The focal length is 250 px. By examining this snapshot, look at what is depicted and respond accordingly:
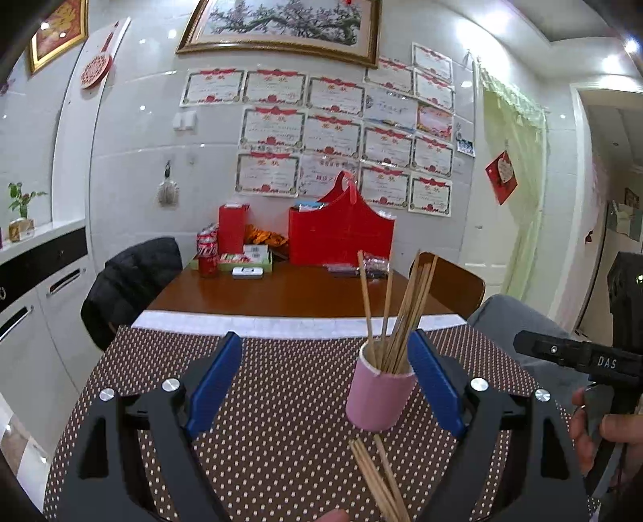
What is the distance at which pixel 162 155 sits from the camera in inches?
33.26

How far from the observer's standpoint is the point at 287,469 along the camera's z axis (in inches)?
8.43

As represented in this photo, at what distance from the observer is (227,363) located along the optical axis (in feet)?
0.307

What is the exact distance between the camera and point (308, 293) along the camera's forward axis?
2.315 ft

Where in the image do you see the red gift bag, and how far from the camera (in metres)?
(340, 237), 0.933 metres

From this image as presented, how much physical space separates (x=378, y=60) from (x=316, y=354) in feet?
4.299

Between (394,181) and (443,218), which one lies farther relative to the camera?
(443,218)

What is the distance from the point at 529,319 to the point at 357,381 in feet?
1.865

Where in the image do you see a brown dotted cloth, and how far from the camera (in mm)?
(281,441), 251 mm

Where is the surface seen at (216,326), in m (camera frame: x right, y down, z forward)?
(-0.225, 0.122, 0.477)

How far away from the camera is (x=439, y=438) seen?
0.259m

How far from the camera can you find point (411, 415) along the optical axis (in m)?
0.306

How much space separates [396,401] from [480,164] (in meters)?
1.562

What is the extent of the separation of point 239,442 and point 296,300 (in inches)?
17.12

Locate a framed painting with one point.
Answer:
(281, 28)

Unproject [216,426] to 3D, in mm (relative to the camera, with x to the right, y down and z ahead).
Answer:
(-141, 207, 254)

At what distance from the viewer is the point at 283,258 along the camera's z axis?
98.4cm

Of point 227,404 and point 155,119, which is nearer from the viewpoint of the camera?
point 227,404

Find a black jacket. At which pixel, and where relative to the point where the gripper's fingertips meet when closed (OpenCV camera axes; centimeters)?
(133, 276), offset (-52.9, -1.1, 40.9)

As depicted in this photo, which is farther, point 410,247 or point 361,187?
point 410,247

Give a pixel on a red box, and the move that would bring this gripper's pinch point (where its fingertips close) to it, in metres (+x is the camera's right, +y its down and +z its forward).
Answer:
[232,229], offset (-0.347, -0.185, 0.763)

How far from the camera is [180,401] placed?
63mm
